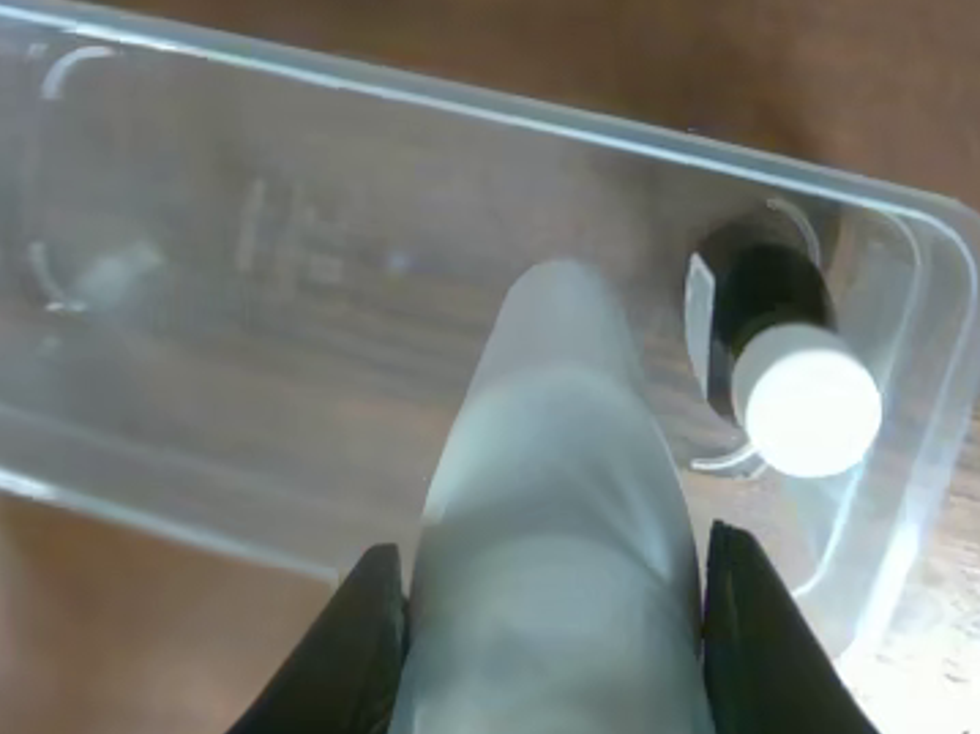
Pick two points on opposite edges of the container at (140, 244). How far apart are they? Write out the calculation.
Real size: about 19.7 cm
Edges: (287, 566), (394, 72)
Size in pixels = sqrt((394 - 287)^2 + (566 - 72)^2) = 505 px
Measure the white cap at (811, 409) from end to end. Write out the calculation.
Real size: about 3.5 cm
Edges: (751, 341), (857, 462)
Size in pixels = sqrt((857 - 751)^2 + (462 - 341)^2) = 161 px
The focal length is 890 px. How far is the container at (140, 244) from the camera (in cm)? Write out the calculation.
Distance from the camera = focal length * real size / size in pixels = 890 * 19.7 / 505 = 34.7 cm
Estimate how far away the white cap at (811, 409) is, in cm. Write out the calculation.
Distance from the camera = focal length * real size / size in pixels = 890 * 3.5 / 161 = 19.3 cm
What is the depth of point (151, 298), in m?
0.336
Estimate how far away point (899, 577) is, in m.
0.319
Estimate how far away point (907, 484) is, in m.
0.311
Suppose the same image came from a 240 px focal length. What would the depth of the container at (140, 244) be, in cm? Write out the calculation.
Distance from the camera = focal length * real size / size in pixels = 240 * 19.7 / 505 = 9.4 cm
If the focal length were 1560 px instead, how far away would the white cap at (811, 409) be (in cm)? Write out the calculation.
Distance from the camera = focal length * real size / size in pixels = 1560 * 3.5 / 161 = 33.9 cm
